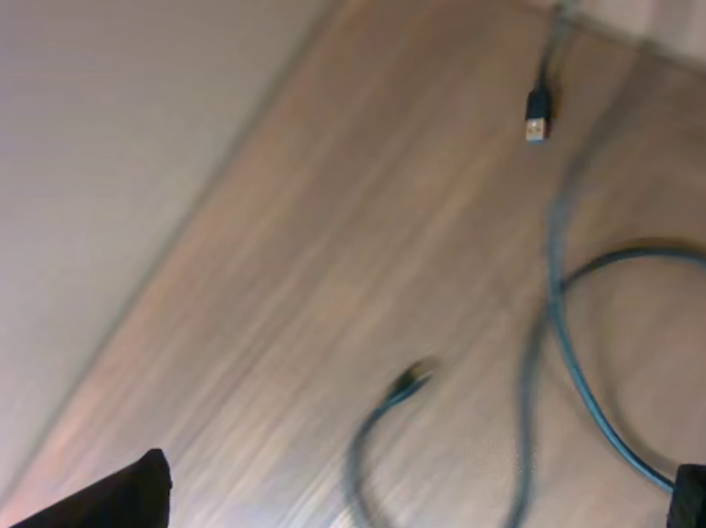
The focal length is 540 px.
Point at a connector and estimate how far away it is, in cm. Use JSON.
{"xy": [540, 97], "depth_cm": 34.2}
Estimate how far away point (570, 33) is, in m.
0.346
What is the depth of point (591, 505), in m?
0.291
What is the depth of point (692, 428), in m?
0.281
